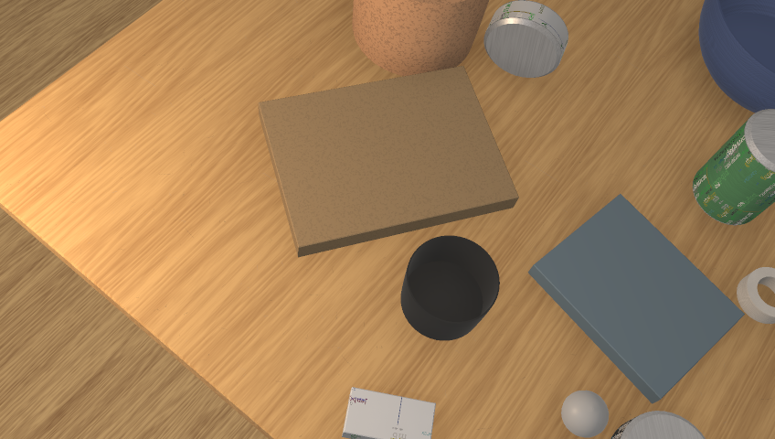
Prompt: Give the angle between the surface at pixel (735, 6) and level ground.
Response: 51°.

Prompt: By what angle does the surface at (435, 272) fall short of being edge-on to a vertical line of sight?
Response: 90°.

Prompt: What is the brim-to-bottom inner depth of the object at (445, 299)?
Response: 0.050 m.

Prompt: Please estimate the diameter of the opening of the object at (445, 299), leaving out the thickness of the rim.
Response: 0.080 m.

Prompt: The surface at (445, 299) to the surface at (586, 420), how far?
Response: 0.162 m.

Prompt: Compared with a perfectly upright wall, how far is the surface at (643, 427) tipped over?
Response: 90°.

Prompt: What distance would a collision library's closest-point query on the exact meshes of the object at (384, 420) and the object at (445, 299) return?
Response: 0.061 m.

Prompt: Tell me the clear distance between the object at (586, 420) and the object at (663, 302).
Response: 0.044 m.

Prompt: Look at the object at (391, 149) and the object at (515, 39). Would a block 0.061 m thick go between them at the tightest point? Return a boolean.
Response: False

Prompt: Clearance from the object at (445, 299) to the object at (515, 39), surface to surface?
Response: 0.239 m.

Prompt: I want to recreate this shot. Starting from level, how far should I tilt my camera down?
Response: 63°.

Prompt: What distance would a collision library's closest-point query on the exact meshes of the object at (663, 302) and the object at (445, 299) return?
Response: 0.051 m.

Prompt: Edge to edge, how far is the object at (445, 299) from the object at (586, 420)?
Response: 0.099 m.

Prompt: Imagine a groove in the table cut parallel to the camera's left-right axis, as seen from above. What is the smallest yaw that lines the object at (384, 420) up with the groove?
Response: 9°.

